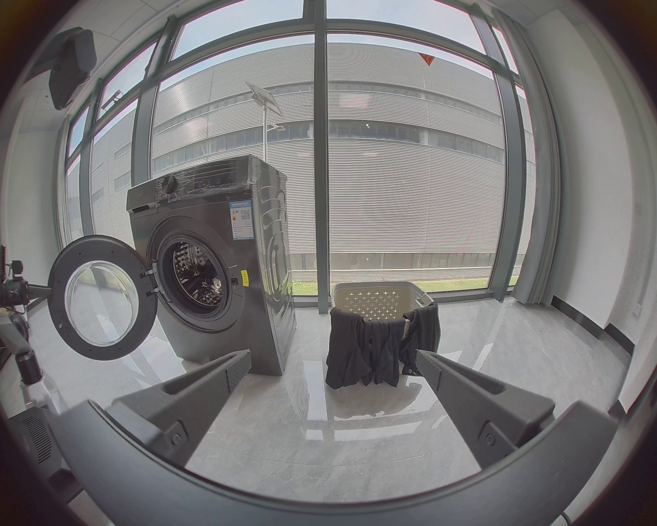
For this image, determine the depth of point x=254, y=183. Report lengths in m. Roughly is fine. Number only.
0.45
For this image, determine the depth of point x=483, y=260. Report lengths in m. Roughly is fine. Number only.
1.19
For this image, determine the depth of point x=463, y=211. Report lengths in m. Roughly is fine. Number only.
1.07
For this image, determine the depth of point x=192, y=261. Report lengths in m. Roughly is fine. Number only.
0.84
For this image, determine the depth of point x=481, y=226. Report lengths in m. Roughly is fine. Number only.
1.10
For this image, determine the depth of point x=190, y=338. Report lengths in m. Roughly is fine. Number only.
0.63
